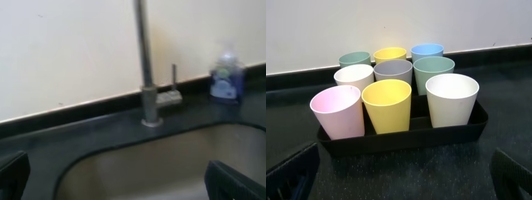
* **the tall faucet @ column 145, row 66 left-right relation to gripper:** right
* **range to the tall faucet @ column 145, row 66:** 0.39 m
